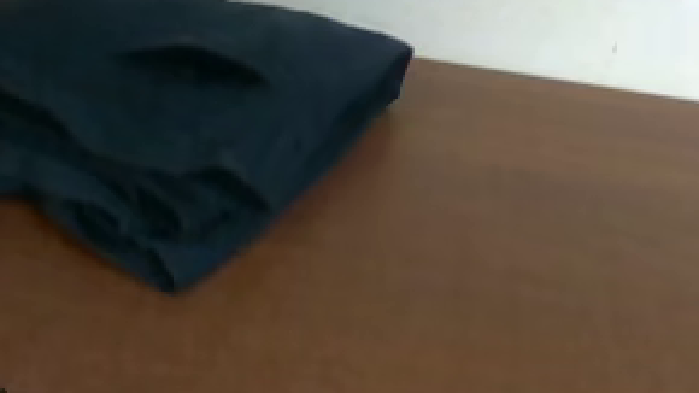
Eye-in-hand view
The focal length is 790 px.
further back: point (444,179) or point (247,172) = point (444,179)
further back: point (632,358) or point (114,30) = point (114,30)
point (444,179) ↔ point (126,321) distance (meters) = 0.21
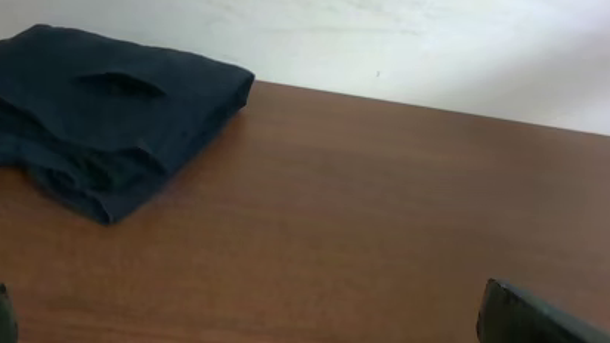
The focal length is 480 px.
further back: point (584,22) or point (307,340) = point (584,22)
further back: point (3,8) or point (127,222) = point (3,8)
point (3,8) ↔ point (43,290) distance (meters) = 0.45
